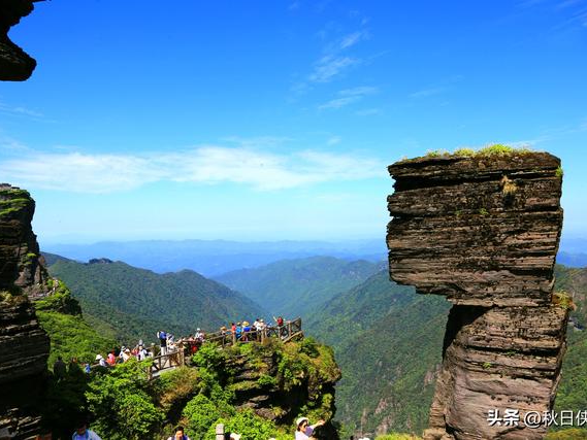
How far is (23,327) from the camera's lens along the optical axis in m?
10.9

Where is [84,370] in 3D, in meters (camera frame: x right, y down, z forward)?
(-7.80, 5.62, 15.13)

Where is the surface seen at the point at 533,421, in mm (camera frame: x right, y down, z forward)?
(5585, 4698, 9465)

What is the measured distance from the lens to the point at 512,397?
9.61m

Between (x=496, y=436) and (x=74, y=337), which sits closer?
(x=496, y=436)

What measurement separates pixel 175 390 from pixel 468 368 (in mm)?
11690

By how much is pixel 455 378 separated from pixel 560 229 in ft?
14.6

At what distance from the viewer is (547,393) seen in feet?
30.9

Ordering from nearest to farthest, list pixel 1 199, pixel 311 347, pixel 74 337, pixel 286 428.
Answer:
pixel 286 428
pixel 311 347
pixel 74 337
pixel 1 199

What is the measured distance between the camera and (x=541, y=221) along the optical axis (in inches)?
365

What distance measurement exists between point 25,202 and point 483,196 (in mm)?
37282

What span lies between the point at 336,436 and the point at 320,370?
471 centimetres

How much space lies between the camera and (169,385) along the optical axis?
1662 centimetres

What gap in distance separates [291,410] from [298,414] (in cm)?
62

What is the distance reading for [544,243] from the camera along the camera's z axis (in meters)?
9.22

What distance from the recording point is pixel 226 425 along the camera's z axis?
1589cm

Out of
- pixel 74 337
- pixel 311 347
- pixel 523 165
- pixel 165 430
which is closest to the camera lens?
pixel 523 165

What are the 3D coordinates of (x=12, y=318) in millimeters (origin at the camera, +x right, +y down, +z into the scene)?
(-7469, 2638, 10801)

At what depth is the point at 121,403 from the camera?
14204 millimetres

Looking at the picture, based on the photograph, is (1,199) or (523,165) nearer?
(523,165)

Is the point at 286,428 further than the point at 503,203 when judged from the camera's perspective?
Yes

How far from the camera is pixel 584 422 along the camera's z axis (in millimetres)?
12884

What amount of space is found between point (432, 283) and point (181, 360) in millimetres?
12677
